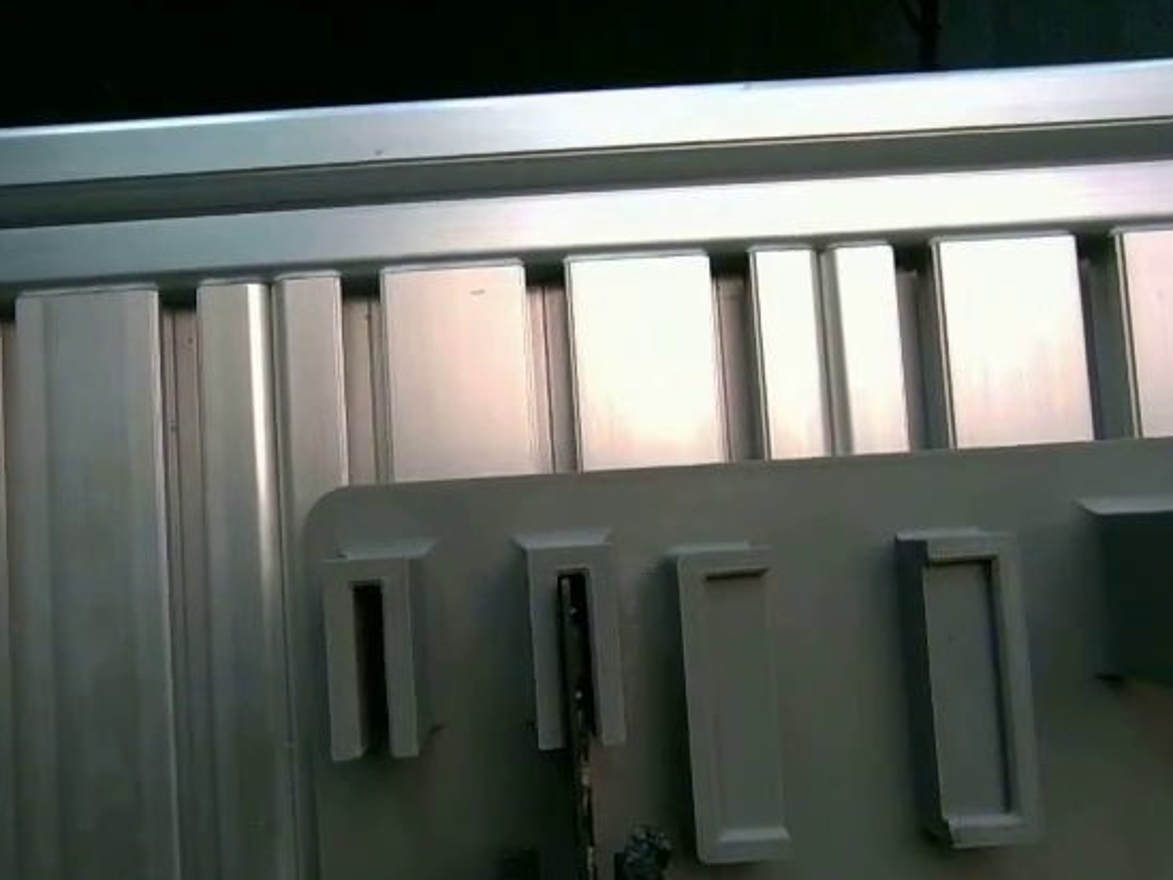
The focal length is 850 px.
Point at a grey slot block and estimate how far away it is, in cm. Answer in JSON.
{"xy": [971, 716], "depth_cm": 16.2}
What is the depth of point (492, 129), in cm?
17.7
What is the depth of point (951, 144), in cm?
18.0
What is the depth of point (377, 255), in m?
0.178
